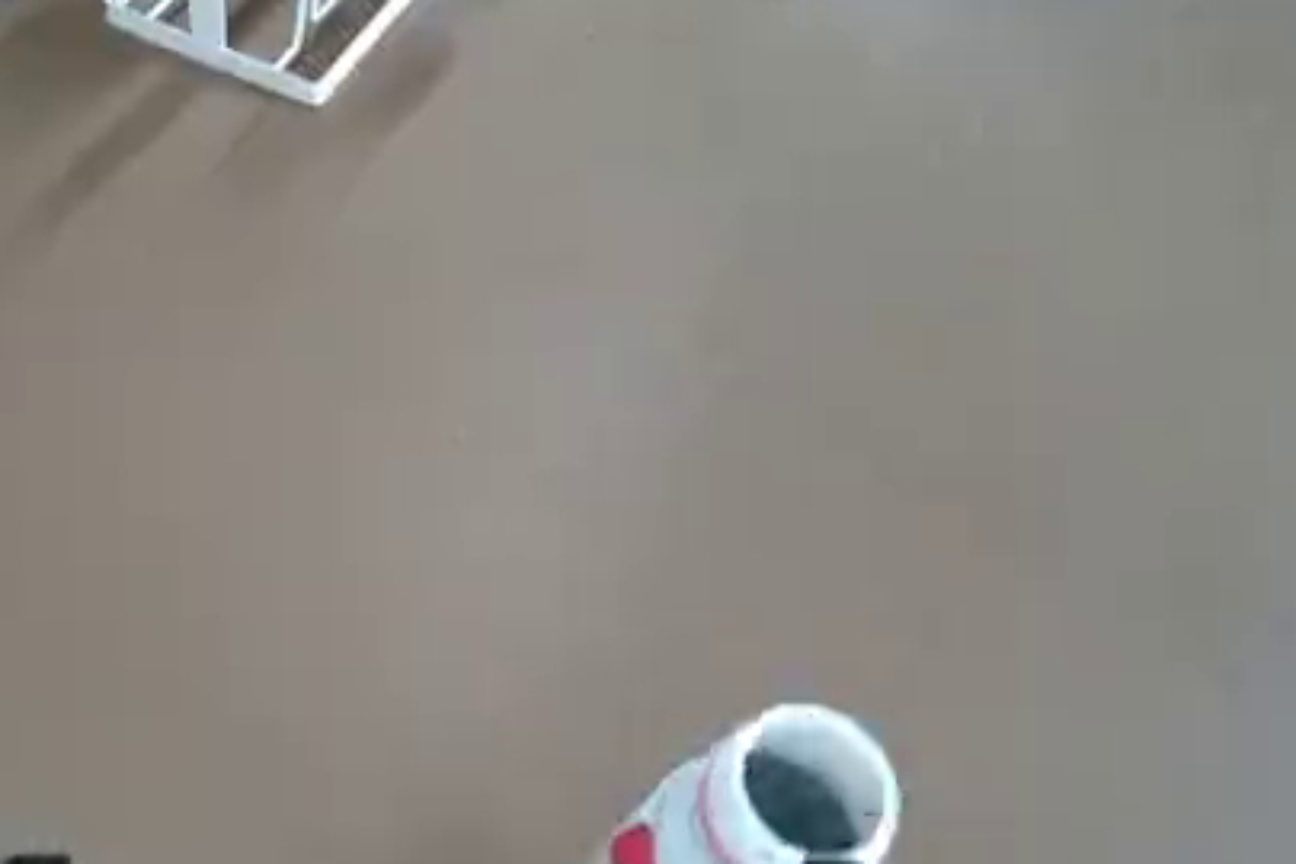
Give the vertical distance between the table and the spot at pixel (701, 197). 0.0 cm
